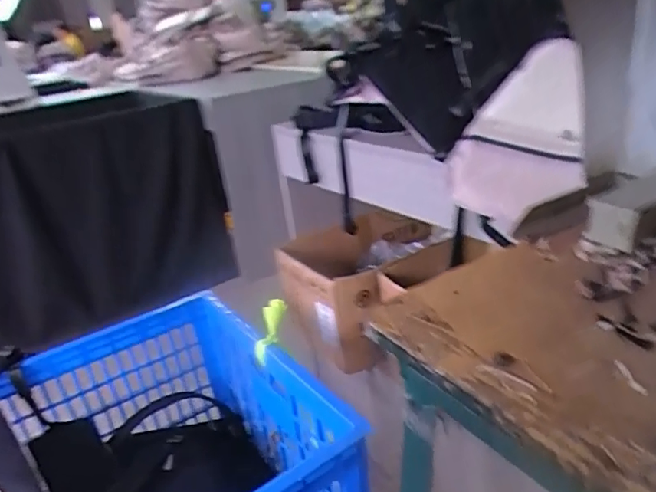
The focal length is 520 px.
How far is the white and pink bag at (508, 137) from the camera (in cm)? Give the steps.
Edge pixels: (580, 53), (452, 200)
Actual size ≈ 27.6 cm
Size in the image = sqrt((580 - 452)^2 + (200 - 53)^2) = 195 px
Distance = focal length * actual size / size in the image = 520 * 27.6 / 195 = 73.6 cm
